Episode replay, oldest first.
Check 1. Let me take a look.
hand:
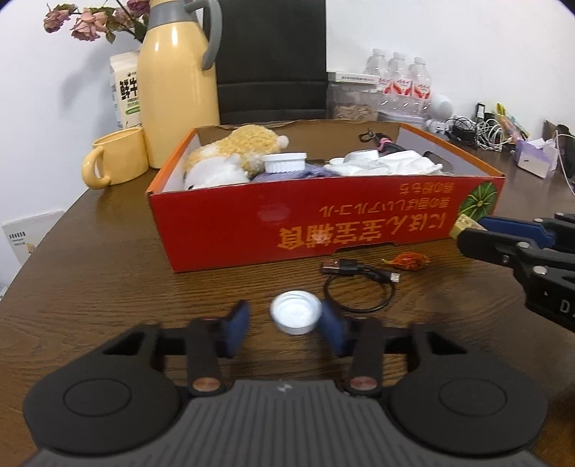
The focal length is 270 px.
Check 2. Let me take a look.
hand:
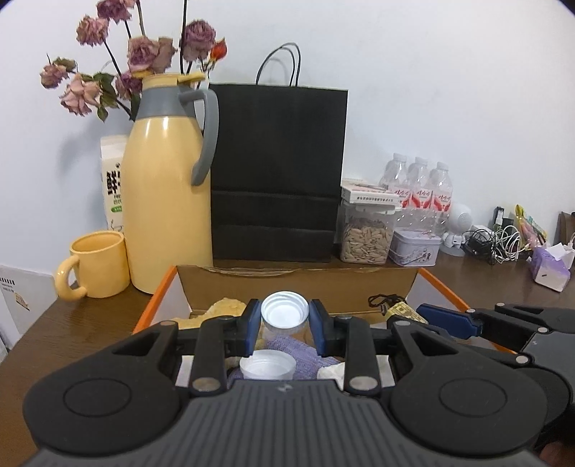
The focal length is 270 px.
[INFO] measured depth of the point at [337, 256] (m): 0.548
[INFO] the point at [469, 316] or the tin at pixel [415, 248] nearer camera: point at [469, 316]
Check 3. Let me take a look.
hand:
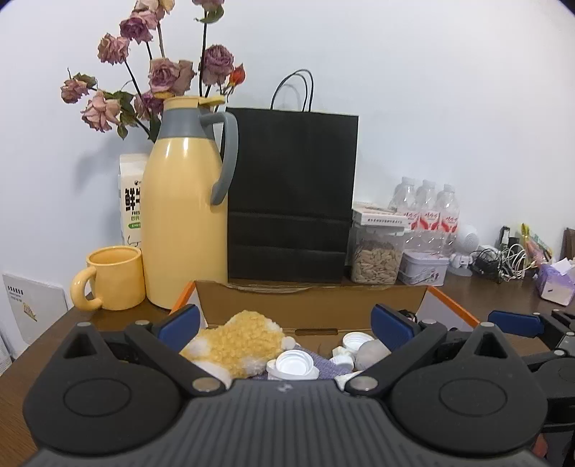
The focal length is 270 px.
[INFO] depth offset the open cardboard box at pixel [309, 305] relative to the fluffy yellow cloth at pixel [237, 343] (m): 0.134
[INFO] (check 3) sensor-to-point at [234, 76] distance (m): 0.330
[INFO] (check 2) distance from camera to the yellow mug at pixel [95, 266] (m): 0.310
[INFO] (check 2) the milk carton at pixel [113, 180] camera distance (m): 0.377
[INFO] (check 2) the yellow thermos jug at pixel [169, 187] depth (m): 0.318
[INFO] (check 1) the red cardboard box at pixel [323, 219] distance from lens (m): 0.194
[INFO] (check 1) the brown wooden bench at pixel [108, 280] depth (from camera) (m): 0.196
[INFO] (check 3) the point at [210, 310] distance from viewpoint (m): 0.328
